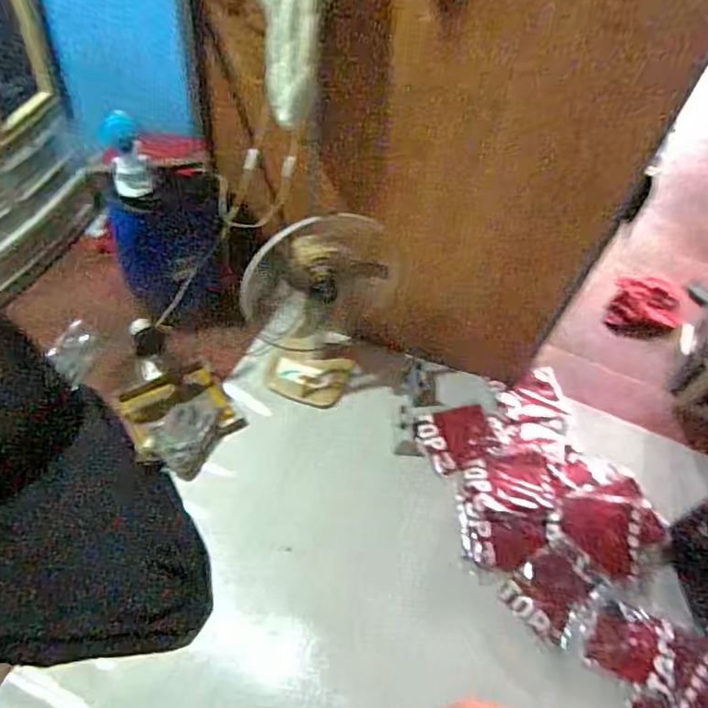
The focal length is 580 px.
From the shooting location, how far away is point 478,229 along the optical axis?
5.129 feet

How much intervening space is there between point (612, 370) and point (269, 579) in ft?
4.431

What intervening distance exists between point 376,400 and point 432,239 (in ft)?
1.636

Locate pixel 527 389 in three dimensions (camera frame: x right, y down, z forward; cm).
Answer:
(52.3, 11.6, 180.2)

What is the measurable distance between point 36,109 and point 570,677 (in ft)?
6.895

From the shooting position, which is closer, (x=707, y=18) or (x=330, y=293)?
(x=707, y=18)

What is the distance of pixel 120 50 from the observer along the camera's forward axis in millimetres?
1648

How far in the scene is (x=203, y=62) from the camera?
63.34 inches

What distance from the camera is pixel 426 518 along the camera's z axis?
154.8cm

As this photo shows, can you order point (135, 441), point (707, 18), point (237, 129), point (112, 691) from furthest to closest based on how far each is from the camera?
point (237, 129) > point (135, 441) > point (112, 691) > point (707, 18)

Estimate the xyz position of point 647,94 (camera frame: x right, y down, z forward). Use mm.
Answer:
(576, -509, 1225)

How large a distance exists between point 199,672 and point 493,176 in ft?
4.554

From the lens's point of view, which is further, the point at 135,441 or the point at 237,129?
the point at 237,129

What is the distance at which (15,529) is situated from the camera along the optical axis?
1289 millimetres

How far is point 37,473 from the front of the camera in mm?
1379

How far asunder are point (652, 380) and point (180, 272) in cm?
155.2

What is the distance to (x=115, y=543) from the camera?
138.9 centimetres

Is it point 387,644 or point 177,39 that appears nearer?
point 387,644

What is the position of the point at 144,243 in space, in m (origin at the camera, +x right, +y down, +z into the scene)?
(-0.611, -0.316, 1.648)

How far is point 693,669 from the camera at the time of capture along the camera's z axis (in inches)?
54.40

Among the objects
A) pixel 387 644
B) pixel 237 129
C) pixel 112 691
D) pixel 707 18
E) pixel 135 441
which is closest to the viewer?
pixel 707 18

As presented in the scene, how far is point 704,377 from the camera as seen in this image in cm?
181.8

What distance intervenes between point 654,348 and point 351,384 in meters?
1.014
